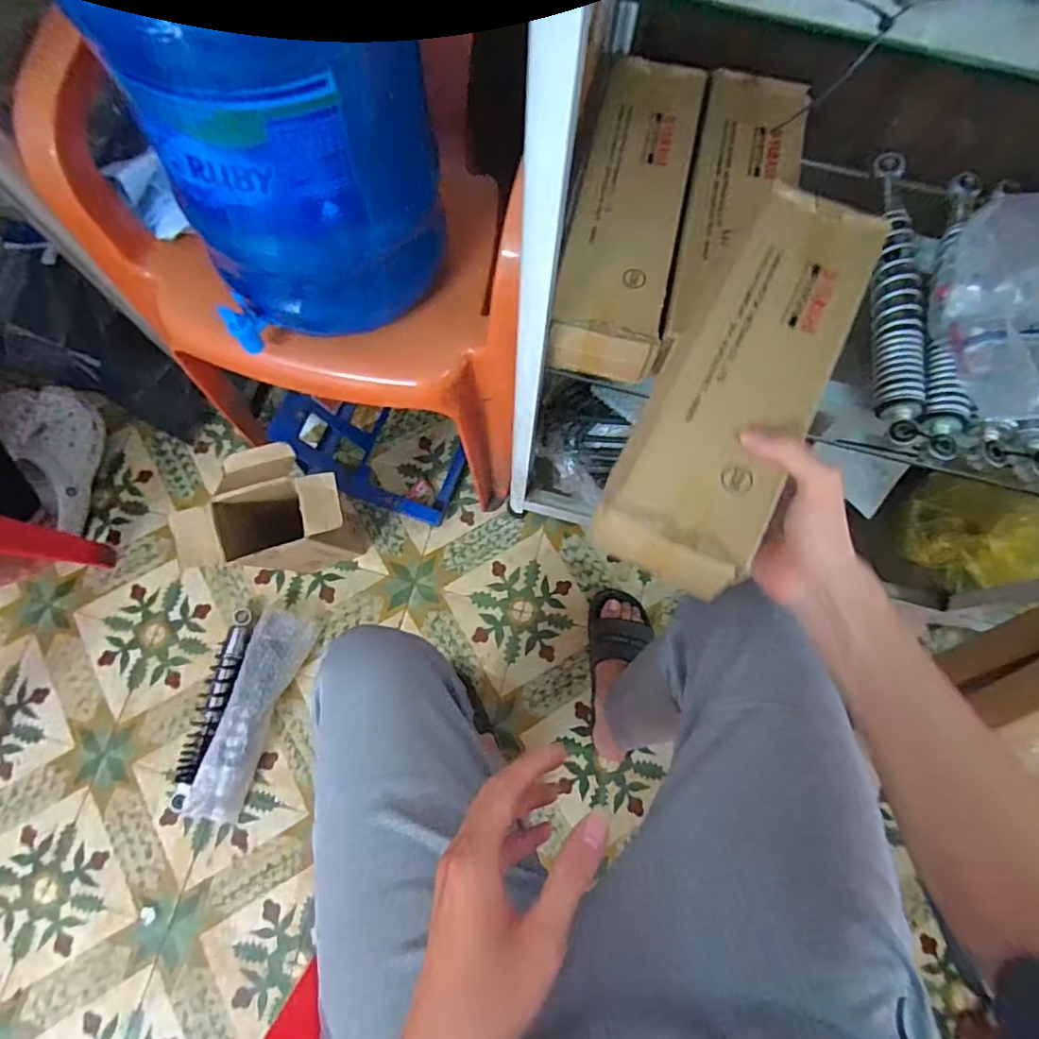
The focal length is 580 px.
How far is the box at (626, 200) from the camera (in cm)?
60.4
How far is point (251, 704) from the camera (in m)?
0.91
